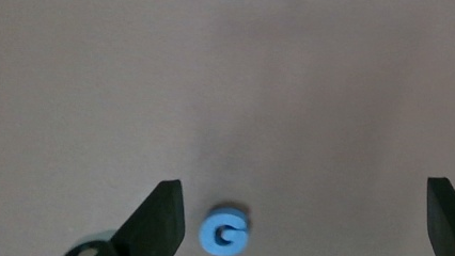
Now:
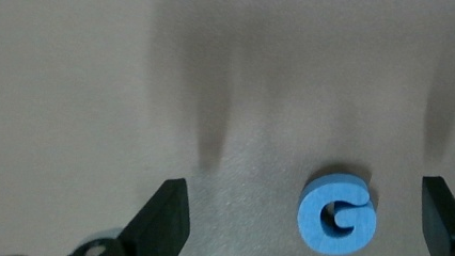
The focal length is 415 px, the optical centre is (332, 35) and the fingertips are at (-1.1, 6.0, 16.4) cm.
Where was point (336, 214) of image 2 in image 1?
[224, 232]
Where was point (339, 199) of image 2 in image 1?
[226, 224]
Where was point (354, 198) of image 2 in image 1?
[235, 224]
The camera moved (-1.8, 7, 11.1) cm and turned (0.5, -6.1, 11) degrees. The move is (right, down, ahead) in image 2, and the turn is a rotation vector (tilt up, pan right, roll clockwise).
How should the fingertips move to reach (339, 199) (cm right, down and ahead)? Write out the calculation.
Match in image 1: (226, 224)
Lens distortion: small
Corrected for the turn = (226, 224) rotated by (-0.5, 6.1, -11) degrees = (309, 238)
Disparity in y = 238 − 199 = 39 px
Pixels from centre = 238 − 35 = 203 px
Depth = (focal length × move down − pixels from centre × move ahead) ÷ disparity = (415 × 7 − 203 × 11.1) ÷ 39 = (2905 − 2253.3) ÷ 39 = 651.7 ÷ 39 = 16.7 cm
Right of the camera = (x − centre x) × depth ÷ focal length = (339 − 332) × 16.7 ÷ 415 = 0.3 cm
Down from the camera = (y − centre y) × depth ÷ focal length = (199 − 35) × 16.7 ÷ 415 = 6.6 cm
From the fingertips = (right, down, depth) − fingertips = (0.3, 6.6, 16.7) − (-1.1, 6.0, 16.4) = (1.4, 0.6, 0.3) cm
Between the fingers? yes
